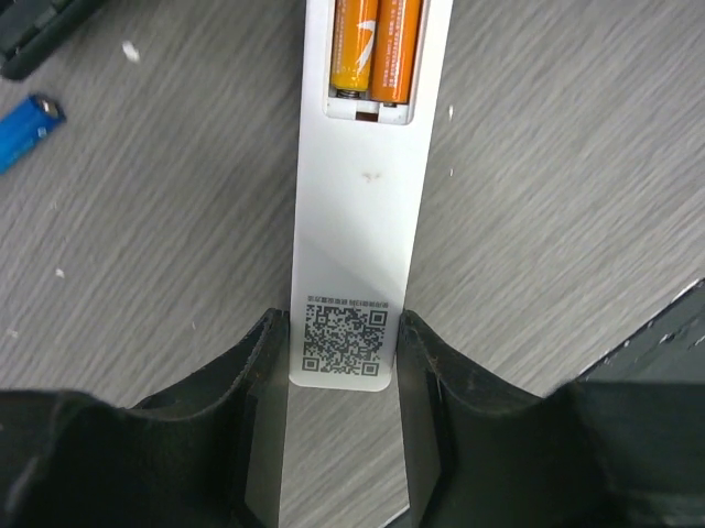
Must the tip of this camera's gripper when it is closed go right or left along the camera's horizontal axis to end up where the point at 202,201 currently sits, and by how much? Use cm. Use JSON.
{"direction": "left", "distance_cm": 4.7}

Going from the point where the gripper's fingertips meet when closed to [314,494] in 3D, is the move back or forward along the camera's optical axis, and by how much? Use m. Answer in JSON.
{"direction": "forward", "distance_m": 0.041}

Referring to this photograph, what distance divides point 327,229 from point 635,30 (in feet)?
0.347

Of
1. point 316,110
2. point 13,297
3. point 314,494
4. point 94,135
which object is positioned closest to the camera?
point 316,110

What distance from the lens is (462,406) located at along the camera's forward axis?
0.208ft

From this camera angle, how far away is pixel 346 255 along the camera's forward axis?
5.00 inches

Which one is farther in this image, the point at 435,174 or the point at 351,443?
the point at 351,443

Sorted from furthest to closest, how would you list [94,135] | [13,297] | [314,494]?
[314,494]
[13,297]
[94,135]

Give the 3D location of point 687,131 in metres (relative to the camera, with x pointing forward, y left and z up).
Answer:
(0.133, -0.104, 0.042)

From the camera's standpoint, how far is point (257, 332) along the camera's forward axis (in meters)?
0.117

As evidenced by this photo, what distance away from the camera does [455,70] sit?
0.127 metres

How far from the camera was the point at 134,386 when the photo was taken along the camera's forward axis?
0.169m

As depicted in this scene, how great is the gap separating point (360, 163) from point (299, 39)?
0.043 m

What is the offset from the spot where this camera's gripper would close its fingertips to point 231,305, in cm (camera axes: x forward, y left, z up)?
(0.7, 4.1, 0.4)

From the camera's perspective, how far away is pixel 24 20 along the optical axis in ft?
0.372

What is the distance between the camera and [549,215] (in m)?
0.143

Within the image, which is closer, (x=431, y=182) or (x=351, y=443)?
(x=431, y=182)

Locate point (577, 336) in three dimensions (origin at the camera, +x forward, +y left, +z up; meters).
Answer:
(0.160, -0.084, -0.026)

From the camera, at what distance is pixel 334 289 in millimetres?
131

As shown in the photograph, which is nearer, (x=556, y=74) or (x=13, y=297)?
(x=556, y=74)

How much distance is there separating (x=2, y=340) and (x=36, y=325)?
16mm

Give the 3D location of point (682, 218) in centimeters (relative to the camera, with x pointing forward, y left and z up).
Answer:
(14.4, -11.0, 1.6)

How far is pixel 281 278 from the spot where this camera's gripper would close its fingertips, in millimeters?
26

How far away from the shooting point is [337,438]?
0.178 metres

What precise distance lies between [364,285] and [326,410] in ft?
0.226

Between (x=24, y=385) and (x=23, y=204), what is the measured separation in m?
0.076

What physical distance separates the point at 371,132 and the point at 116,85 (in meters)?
0.080
